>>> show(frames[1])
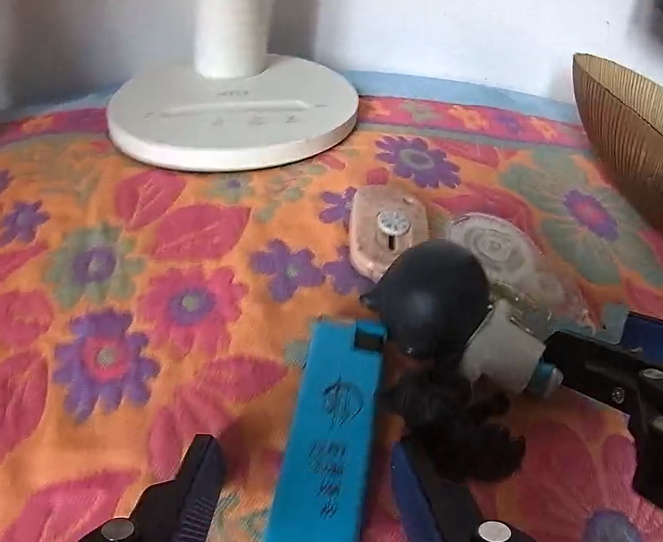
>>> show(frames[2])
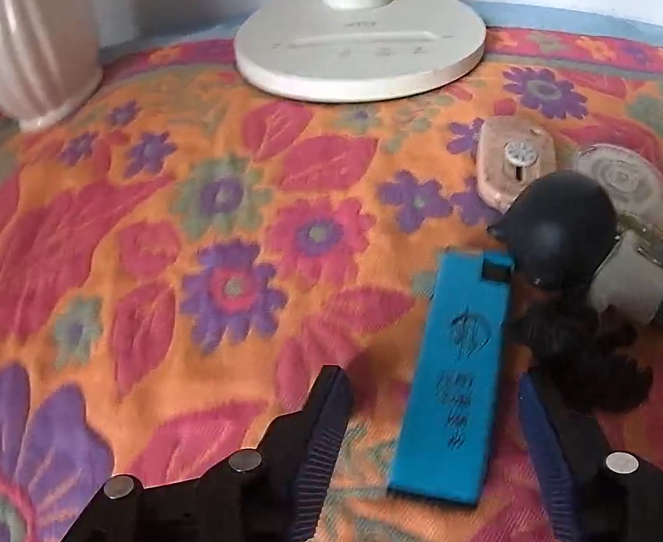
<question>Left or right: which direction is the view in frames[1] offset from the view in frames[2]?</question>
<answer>right</answer>
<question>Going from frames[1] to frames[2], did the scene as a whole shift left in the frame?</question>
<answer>no</answer>
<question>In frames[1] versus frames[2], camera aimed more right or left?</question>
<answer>right</answer>
